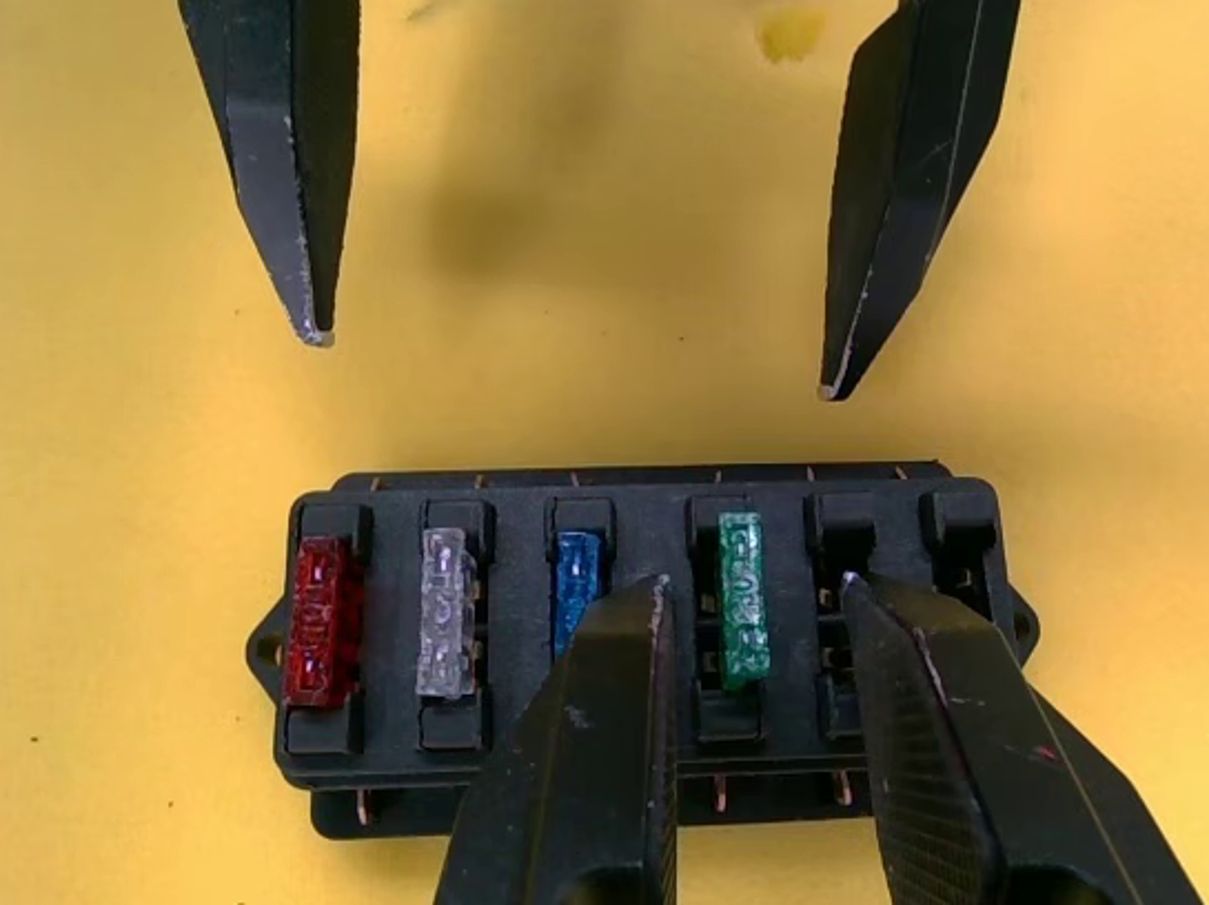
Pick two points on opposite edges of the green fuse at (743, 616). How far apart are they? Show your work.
Actual size ~ 2.1 cm
Endpoints: (738, 511), (747, 681)
Size in the image = sqrt((747 - 738)**2 + (681 - 511)**2) = 170 px
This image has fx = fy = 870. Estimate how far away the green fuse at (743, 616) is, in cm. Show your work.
Depth = focal length * actual size / size in the image = 870 * 2.1 / 170 = 10.7 cm
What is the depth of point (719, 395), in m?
0.14
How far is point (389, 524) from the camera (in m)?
0.11
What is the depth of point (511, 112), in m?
0.15
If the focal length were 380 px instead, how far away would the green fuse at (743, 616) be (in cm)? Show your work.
Depth = focal length * actual size / size in the image = 380 * 2.1 / 170 = 4.7 cm
